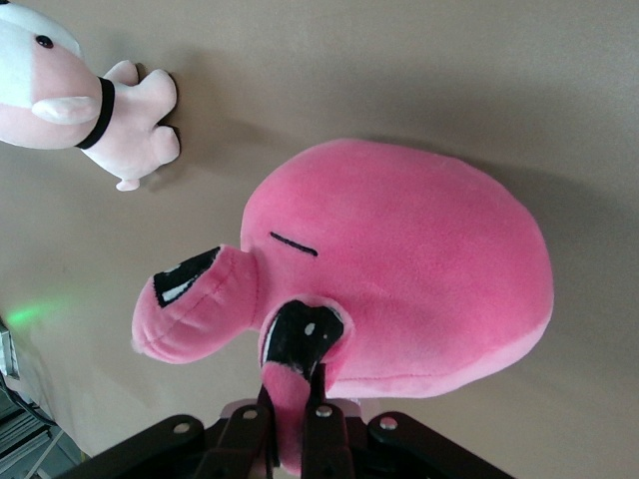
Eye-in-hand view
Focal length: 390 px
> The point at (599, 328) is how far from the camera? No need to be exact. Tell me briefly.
Depth: 27 centimetres.
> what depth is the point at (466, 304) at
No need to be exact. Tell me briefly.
Estimated at 17 centimetres.
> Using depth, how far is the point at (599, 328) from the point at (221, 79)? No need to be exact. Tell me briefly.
Around 38 centimetres, point to point.
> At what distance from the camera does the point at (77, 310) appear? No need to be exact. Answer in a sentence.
Its depth is about 69 centimetres.
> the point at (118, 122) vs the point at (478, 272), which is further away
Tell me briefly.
Farther: the point at (118, 122)
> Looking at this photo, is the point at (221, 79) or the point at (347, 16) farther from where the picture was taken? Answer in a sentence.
The point at (221, 79), it's more distant.
